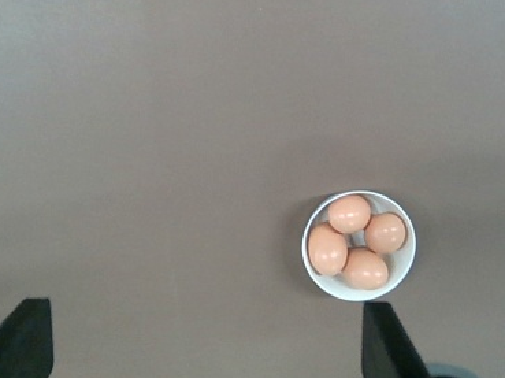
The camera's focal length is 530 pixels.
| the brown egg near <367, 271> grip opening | 0.044 m. |
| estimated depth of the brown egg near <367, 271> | 0.533 m. |
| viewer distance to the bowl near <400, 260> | 0.547 m. |
